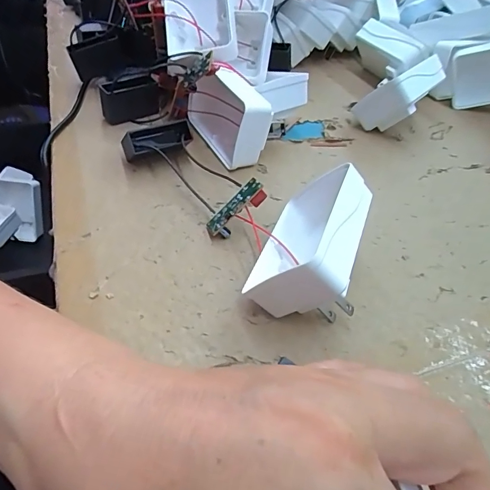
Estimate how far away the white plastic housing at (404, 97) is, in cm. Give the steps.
Endpoints: (358, 122), (443, 69)
True span ~ 9.4 cm
Apparent span = sqrt((443 - 358)**2 + (122 - 69)**2) = 100 px
Focal length ~ 400 px
Distance = focal length * true span / apparent span = 400 * 9.4 / 100 = 37.6 cm
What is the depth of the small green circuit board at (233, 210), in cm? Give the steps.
Endpoints: (207, 231), (262, 185)
True span ~ 4.6 cm
Apparent span = sqrt((262 - 207)**2 + (231 - 185)**2) = 72 px
Distance = focal length * true span / apparent span = 400 * 4.6 / 72 = 25.6 cm
